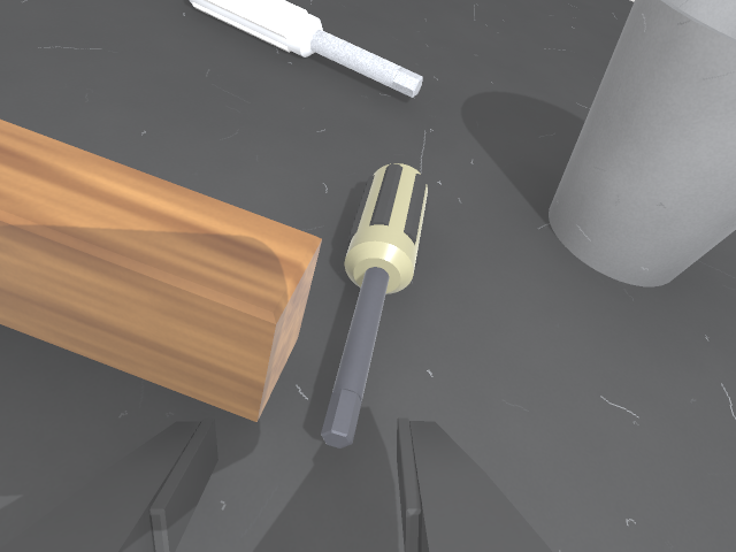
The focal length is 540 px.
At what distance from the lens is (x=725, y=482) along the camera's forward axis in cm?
13.3

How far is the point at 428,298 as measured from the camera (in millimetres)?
153

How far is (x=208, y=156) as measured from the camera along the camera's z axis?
0.174 metres

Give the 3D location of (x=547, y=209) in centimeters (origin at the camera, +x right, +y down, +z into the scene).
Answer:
(6.8, -2.5, 20.2)

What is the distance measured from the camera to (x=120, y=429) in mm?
106

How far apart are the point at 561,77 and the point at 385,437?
0.854ft

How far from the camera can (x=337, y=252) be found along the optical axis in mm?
157

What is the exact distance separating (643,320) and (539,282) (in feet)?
0.113

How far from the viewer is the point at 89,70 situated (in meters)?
0.193

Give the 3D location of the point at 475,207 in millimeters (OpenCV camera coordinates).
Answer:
(38, -24, 191)

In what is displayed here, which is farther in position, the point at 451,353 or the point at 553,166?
the point at 553,166

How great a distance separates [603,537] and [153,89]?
195mm

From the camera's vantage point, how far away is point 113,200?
0.099 meters

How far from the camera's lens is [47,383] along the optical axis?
4.27 inches

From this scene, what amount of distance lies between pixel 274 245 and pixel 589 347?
0.101 meters
